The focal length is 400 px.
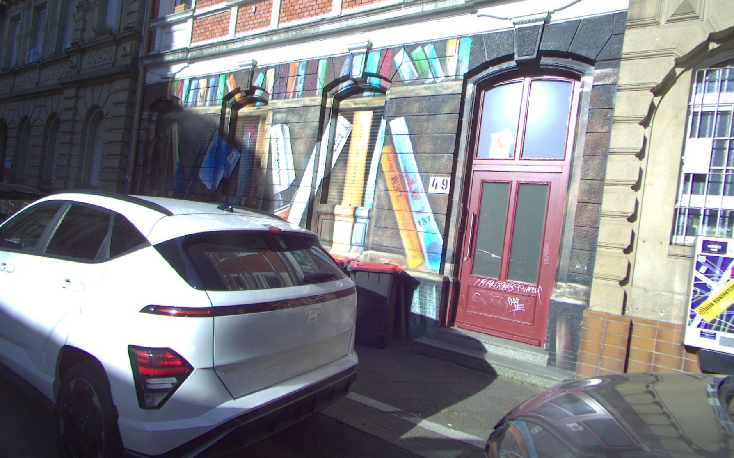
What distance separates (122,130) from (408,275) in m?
8.14

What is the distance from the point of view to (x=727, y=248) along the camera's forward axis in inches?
148

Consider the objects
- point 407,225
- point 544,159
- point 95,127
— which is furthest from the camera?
point 95,127

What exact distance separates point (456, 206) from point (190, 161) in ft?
19.6

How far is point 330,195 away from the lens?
23.0 ft

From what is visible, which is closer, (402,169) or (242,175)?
(402,169)

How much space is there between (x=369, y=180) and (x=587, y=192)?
3.20 m

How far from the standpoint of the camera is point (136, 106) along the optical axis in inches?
386

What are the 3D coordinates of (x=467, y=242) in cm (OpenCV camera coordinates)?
(142, 18, 571)

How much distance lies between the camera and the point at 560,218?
511 centimetres

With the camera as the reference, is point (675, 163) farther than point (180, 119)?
No

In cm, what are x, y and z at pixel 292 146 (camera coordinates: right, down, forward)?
(-132, -141, 725)

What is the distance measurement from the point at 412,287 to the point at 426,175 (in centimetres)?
153

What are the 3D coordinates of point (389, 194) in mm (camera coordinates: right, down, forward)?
(333, -497, 6104)

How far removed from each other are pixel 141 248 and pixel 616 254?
4517 millimetres

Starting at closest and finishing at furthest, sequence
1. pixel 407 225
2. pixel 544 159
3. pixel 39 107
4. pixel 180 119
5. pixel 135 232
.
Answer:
1. pixel 135 232
2. pixel 544 159
3. pixel 407 225
4. pixel 180 119
5. pixel 39 107

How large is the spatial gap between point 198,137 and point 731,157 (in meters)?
8.63

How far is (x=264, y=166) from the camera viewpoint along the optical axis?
24.7 ft

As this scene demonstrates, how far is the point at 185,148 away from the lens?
8.81 meters

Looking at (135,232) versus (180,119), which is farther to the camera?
(180,119)

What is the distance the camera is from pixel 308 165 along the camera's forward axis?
22.7 ft

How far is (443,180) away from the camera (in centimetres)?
566

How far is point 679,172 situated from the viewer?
432cm
